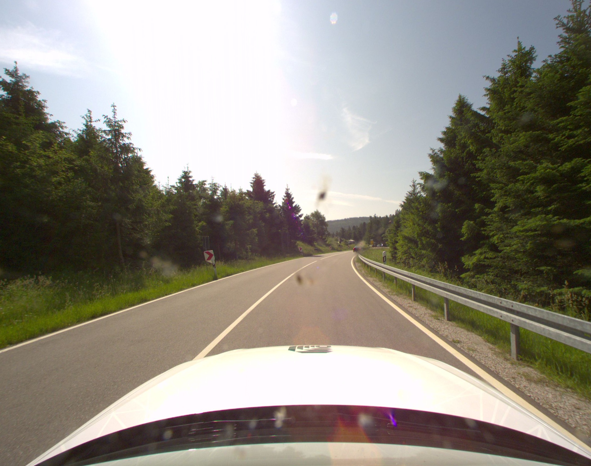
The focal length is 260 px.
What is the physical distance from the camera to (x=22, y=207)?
12.3 m

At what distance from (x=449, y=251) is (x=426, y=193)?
457 cm

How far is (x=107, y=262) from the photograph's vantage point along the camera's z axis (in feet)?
49.0

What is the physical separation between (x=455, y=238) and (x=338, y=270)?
8.93m

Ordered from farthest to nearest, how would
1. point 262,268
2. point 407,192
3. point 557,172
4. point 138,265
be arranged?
point 407,192
point 262,268
point 138,265
point 557,172

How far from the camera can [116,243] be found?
1543 centimetres

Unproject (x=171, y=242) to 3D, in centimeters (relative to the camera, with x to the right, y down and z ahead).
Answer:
(-1017, 79, 2210)

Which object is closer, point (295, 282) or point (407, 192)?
point (295, 282)

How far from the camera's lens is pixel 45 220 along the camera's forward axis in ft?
40.1

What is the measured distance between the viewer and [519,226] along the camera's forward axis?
8293mm

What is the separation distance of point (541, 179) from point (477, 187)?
8.73 meters

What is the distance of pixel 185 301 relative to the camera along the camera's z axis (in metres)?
8.06

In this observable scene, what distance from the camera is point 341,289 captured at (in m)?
9.25

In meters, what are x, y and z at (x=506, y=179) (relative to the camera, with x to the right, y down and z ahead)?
(9.00, -2.24, 10.91)

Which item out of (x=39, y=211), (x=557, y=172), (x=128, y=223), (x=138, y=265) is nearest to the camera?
(x=557, y=172)

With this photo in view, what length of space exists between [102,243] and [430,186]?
68.5 ft

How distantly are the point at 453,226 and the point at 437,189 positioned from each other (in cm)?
510

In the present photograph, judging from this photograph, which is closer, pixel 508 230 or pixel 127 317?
pixel 127 317

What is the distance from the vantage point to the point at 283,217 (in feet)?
155

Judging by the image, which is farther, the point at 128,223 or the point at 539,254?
the point at 128,223

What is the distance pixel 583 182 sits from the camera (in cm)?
698

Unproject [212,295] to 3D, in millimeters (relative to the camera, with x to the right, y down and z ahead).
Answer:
(-2769, 2065, 8771)

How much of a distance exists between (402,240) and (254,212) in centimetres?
2044
